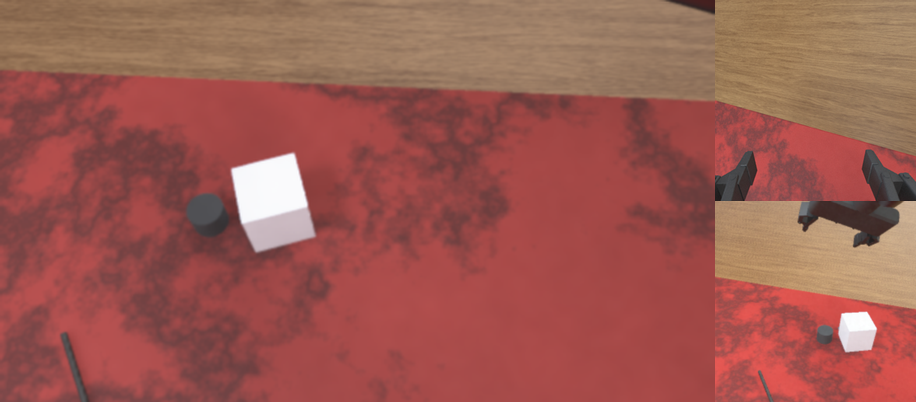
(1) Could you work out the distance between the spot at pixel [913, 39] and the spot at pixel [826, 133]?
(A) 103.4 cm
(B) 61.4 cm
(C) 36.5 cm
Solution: (A)
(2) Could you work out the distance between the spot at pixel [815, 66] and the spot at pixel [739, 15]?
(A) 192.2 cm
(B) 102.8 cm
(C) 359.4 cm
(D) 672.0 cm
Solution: (B)
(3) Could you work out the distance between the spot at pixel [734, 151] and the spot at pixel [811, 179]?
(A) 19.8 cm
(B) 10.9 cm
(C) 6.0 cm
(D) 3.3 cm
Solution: (A)
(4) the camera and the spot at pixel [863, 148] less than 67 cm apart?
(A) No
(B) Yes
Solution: (B)
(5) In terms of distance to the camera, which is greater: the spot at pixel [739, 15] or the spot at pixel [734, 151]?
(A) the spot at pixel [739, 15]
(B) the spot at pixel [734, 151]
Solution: (A)
